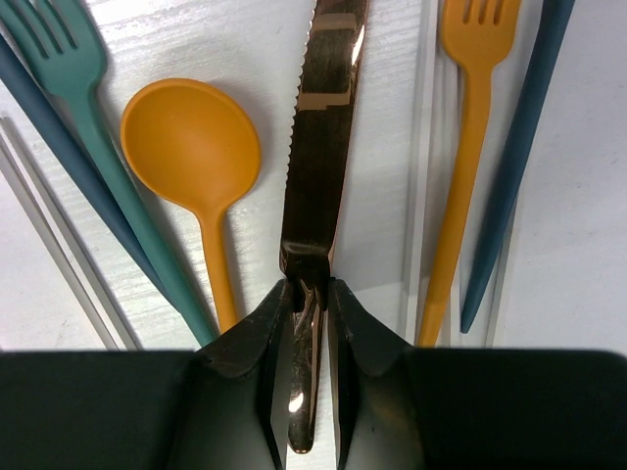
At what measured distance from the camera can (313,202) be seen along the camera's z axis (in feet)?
0.426

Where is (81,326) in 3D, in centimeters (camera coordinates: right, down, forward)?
(-9.5, 3.9, 15.8)

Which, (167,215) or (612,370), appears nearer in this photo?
(612,370)

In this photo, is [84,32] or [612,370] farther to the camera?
[84,32]

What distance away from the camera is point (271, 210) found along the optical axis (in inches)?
5.36

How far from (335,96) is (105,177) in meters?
0.079

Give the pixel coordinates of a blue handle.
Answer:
(519, 148)

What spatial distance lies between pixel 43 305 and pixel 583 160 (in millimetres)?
208

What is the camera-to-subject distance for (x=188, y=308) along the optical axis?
149 mm

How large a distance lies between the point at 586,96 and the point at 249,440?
5.38 inches

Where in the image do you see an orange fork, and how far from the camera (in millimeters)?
(480, 39), 108 millimeters

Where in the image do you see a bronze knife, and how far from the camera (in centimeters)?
[322, 148], 12.3 centimeters

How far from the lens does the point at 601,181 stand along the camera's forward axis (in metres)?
0.133

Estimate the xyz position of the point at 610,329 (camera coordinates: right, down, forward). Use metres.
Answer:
(0.127, 0.041, 0.161)

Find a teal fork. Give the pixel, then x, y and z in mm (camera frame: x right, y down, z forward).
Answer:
(59, 59), at (-74, -51, 112)

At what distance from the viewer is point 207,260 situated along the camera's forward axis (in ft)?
0.455

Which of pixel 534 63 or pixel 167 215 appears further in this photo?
pixel 167 215

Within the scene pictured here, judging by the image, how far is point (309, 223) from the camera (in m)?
0.133

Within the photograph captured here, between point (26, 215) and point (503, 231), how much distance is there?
170 millimetres

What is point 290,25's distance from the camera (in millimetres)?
111

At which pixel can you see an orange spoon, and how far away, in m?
(190, 143), 0.115 m

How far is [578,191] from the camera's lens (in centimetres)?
13.4
